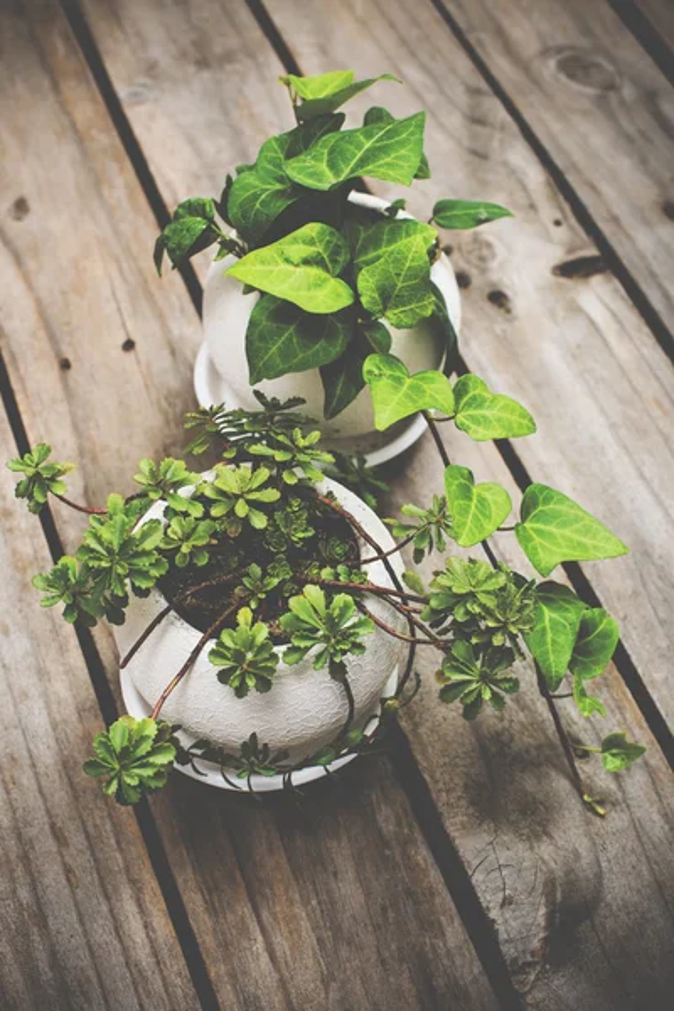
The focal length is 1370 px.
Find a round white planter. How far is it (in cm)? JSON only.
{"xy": [294, 688], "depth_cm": 53.8}
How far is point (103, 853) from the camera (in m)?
0.632
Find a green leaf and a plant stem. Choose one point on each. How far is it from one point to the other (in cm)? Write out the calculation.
Green leaf: pixel (363, 155), depth: about 56.4 cm
Plant stem: pixel (538, 674), depth: about 60.7 cm
Offset across the image: about 23.3 cm
Depth offset = 60.7 - 56.4 = 4.3 cm
Straight-line distance = sqrt(offset across the image^2 + depth offset^2) = sqrt(23.3^2 + 4.3^2) = 23.7 cm
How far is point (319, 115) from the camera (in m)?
0.590
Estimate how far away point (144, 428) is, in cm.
71.2
